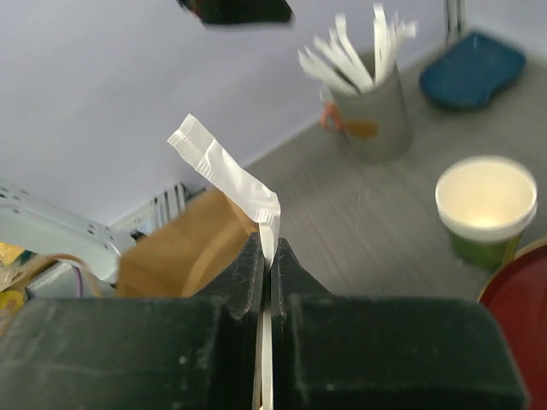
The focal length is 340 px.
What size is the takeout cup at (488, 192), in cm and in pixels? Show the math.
Actual size ≈ 12.5 cm
Endpoints: (457, 255), (506, 158)
Apparent size = √((506 − 457)² + (255 − 158)²) = 109 px
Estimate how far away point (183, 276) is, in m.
0.332
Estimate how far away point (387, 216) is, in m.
0.511
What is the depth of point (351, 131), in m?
0.544
